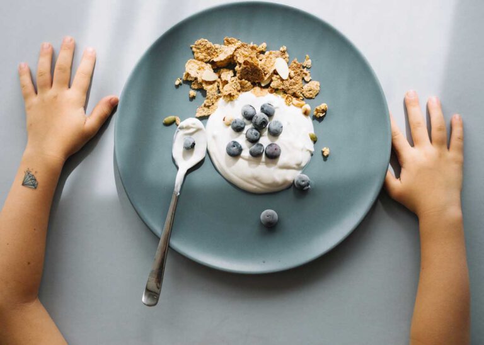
The spoon handle lies at roughly 0.61 m from the camera.
The z-distance from the camera to the white yogurt dollop @ 260,165 is 0.62 m.
Along the camera's viewing axis, pixel 123,221 is 0.66 m out.
The distance between the lens and the spoon @ 182,165 is 0.63 m.
Relative to the camera, the granola @ 246,73 sits at a depth of 0.63 m.
